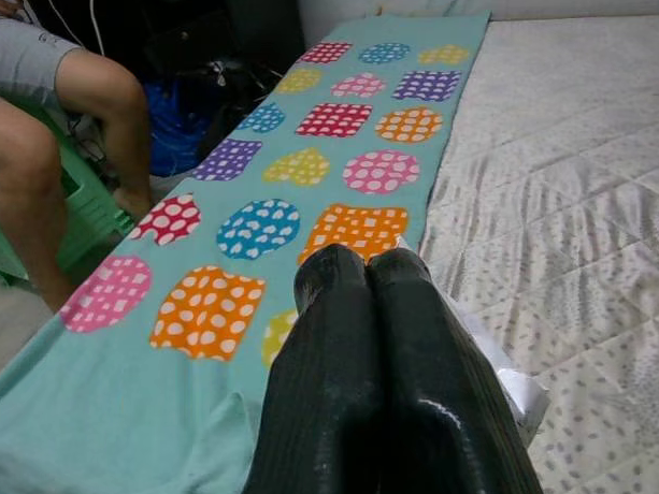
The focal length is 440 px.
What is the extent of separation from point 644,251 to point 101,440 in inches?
26.65

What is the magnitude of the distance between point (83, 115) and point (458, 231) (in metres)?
0.915

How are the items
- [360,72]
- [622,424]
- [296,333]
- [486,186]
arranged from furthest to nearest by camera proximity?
[360,72], [486,186], [622,424], [296,333]

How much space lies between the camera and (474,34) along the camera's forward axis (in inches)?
44.26

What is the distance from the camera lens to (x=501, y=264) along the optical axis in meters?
0.569

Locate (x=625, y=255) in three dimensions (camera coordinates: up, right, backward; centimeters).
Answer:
(-1.0, 37.2, -55.1)

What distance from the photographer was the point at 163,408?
48.2 cm

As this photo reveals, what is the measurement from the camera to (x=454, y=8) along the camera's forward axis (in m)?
1.246

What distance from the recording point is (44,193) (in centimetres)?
86.5

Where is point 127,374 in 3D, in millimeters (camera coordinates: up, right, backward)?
(-154, -243, -525)

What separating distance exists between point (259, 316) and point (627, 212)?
0.522 m

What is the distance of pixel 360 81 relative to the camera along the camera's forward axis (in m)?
1.022

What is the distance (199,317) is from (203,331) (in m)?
0.026

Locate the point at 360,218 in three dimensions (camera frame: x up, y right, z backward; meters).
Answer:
(0.042, 0.047, -0.671)

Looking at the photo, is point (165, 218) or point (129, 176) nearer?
point (165, 218)

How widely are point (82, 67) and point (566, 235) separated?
0.987 metres

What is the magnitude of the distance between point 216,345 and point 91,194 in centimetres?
83.5

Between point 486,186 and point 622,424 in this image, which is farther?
point 486,186

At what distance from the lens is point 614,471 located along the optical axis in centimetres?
38.1

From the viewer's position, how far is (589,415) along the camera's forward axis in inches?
16.45

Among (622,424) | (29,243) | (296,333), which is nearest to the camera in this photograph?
(296,333)

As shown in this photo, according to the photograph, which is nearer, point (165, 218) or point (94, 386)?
point (94, 386)

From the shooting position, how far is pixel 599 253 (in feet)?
1.833
